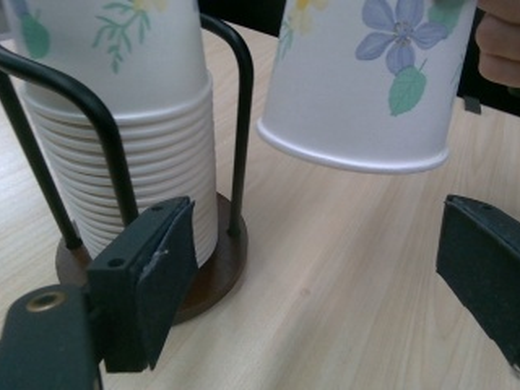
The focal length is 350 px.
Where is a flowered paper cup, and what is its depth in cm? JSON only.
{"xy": [364, 78], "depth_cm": 10.0}
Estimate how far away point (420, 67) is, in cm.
10.0
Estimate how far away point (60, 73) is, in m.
0.10
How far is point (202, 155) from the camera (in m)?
0.16
